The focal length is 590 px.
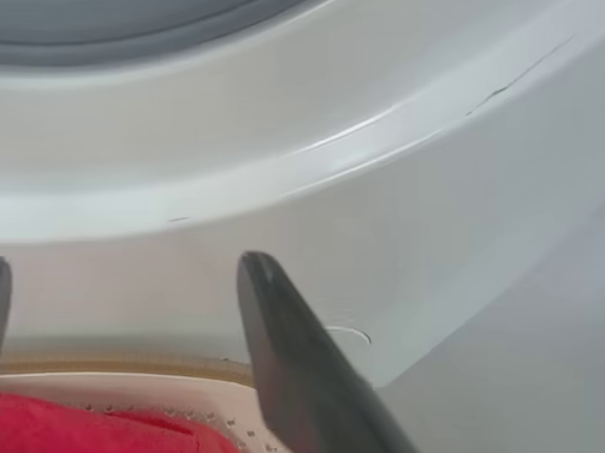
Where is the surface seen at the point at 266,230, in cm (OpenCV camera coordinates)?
(-1.7, 0.2, 27.5)

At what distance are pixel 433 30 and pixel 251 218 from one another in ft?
0.34

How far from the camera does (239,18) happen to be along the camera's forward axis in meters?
0.21

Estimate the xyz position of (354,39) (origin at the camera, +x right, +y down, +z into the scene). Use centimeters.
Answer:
(1.8, -6.9, 22.6)

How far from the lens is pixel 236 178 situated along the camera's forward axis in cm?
26.4

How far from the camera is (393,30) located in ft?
0.75

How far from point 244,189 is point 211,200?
16mm

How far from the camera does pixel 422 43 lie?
0.768 feet

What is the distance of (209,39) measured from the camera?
0.22 meters

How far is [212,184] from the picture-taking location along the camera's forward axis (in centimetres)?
26.3

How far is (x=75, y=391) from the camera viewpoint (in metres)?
0.30

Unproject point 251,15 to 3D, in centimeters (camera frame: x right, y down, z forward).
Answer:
(-1.8, -7.7, 21.4)

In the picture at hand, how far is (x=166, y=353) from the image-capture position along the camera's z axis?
33.7 cm

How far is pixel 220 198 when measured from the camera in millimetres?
264

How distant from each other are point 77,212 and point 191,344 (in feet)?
0.41
